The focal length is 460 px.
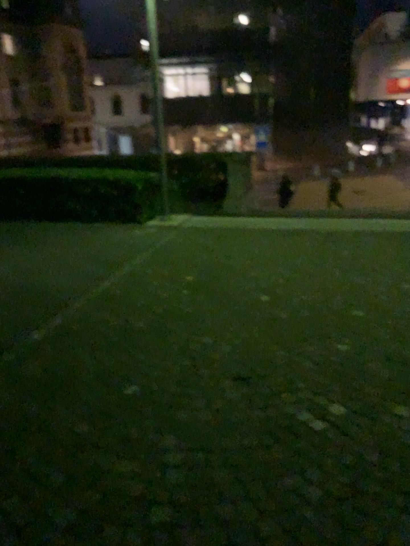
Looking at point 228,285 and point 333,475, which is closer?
point 333,475

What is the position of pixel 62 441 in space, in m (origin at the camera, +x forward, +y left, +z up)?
(2.19, 0.67, -0.83)

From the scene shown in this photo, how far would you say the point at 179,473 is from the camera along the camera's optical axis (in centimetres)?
195

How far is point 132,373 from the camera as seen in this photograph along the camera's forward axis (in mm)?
2768

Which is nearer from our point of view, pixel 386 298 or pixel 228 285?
pixel 386 298

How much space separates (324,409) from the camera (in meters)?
2.38

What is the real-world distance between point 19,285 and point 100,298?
3.01 feet

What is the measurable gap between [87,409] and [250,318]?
149 cm

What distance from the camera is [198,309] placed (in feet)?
12.1

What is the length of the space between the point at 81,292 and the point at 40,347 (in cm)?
102

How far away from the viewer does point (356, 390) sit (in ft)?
8.29

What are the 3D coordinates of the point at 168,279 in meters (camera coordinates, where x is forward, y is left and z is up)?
(4.37, 0.33, -0.12)

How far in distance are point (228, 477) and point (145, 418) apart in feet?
1.93

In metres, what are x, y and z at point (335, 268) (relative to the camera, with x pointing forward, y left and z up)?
(4.59, -1.30, -0.02)

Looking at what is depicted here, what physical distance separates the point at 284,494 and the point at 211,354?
4.06 ft

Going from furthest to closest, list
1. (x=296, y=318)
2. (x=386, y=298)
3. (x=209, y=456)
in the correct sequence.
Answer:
(x=386, y=298) → (x=296, y=318) → (x=209, y=456)

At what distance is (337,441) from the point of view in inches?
84.4

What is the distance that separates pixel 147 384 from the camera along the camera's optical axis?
2646 millimetres

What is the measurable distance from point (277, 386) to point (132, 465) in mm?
955

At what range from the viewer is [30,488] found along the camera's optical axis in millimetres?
1928

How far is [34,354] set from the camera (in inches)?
120

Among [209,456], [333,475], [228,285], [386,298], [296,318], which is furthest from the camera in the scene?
[228,285]
